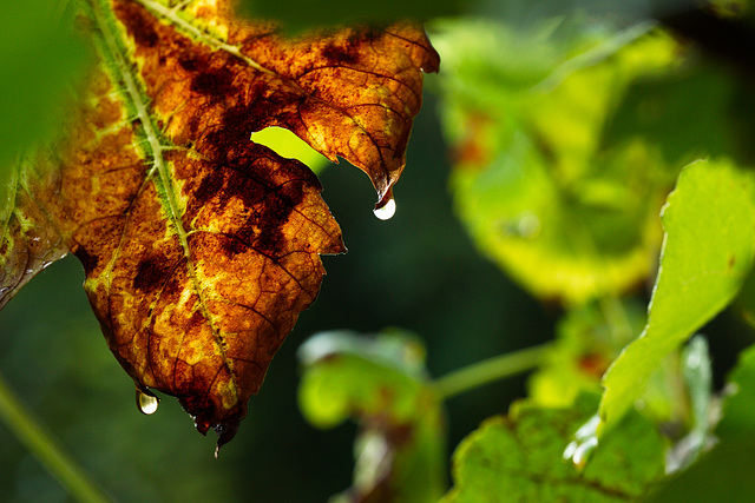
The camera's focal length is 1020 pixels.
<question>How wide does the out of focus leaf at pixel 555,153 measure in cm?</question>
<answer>9.0</answer>
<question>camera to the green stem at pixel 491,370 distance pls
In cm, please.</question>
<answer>32.1</answer>
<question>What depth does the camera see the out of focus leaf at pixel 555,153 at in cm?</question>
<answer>32.8</answer>
